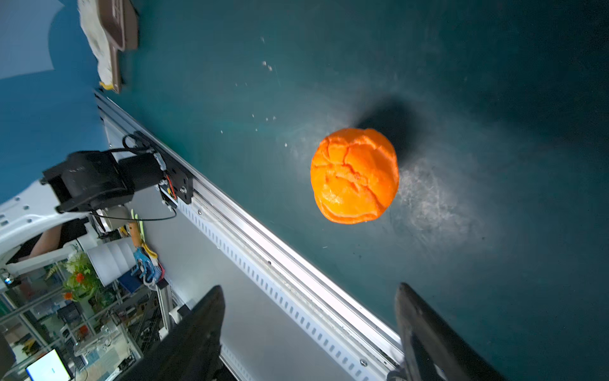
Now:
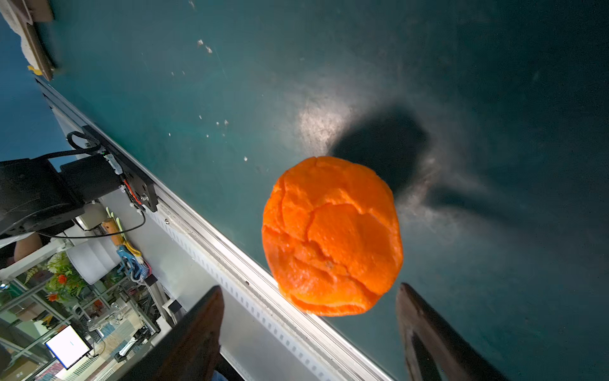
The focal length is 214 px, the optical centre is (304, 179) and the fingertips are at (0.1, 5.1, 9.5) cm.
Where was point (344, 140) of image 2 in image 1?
[360, 124]
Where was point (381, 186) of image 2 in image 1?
[384, 138]
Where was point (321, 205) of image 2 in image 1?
[353, 144]
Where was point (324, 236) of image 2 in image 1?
[355, 160]
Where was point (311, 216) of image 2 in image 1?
[347, 150]
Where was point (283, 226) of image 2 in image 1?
[329, 159]
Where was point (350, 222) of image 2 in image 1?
[369, 153]
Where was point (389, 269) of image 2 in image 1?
[391, 184]
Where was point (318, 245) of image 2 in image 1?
[351, 166]
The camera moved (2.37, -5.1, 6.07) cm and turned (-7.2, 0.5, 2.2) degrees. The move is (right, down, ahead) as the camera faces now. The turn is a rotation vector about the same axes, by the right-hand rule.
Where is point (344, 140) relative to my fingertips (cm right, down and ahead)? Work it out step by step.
In image 1: (360, 124)
Lens distortion: small
With the camera's turn undone = (360, 124) rotated by (7.2, -0.5, -2.2) degrees = (358, 92)
Disparity in y = 92 - 140 = -48 px
Pixels from centre = 92 - 179 = -87 px
Depth = (focal length · move down - pixels from centre · move ahead) / disparity = (214 · (-5.1) - (-87) · 6.07) / (-48) = (-1091.4 - (-528.09)) / (-48) = -563.31 / (-48) = 11.7 cm
Right of the camera = (x - centre x) · depth / focal length = (344 - 304) · 11.7 / 214 = 2.2 cm
Down from the camera = (y - centre y) · depth / focal length = (140 - 179) · 11.7 / 214 = -2.1 cm
Offset = (right, down, depth) - fingertips = (2.2, -2.1, 11.7) - (0.1, 5.1, 9.5) = (2.1, -7.2, 2.2) cm
Between the fingers? no
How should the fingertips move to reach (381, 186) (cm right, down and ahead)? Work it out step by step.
In image 1: (384, 138)
Lens distortion: small
With the camera's turn undone = (384, 138) rotated by (7.2, -0.5, -2.2) degrees = (382, 106)
Disparity in y = 106 - 186 = -80 px
Pixels from centre = 106 - 179 = -73 px
Depth = (focal length · move down - pixels from centre · move ahead) / disparity = (214 · (-5.1) - (-73) · 6.07) / (-80) = (-1091.4 - (-443.11)) / (-80) = -648.29 / (-80) = 8.1 cm
Right of the camera = (x - centre x) · depth / focal length = (381 - 304) · 8.1 / 214 = 2.9 cm
Down from the camera = (y - centre y) · depth / focal length = (186 - 179) · 8.1 / 214 = 0.3 cm
Offset = (right, down, depth) - fingertips = (2.9, 0.3, 8.1) - (0.1, 5.1, 9.5) = (2.8, -4.8, -1.4) cm
Between the fingers? no
